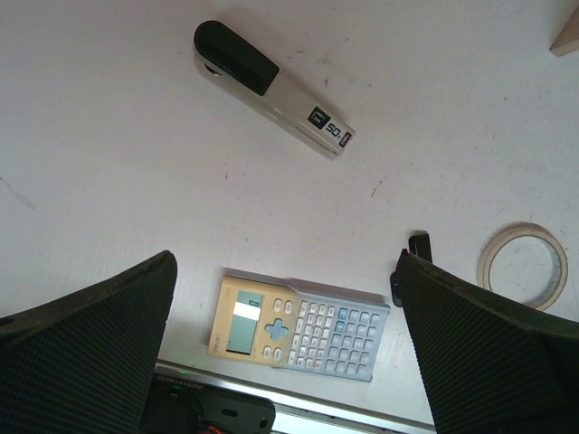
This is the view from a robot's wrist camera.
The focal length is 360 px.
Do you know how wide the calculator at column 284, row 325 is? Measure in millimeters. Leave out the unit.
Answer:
81
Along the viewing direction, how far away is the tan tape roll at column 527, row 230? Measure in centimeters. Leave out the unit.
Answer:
35.6
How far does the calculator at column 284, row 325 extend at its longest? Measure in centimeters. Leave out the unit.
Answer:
15.8
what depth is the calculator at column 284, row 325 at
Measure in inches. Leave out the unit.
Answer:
12.9
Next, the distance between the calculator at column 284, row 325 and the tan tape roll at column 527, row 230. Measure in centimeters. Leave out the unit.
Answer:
26.2
